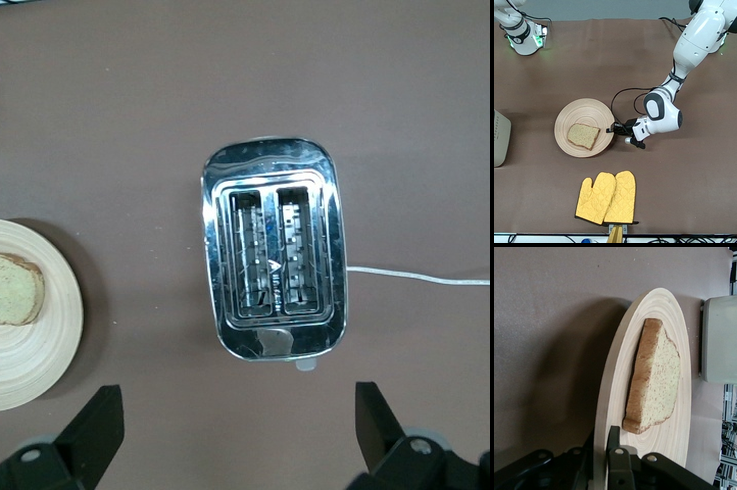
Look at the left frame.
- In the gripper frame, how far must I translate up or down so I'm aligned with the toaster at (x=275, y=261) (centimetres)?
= up: 1.1
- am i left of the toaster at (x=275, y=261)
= yes
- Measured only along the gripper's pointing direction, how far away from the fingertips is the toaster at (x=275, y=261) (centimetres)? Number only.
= 27.4
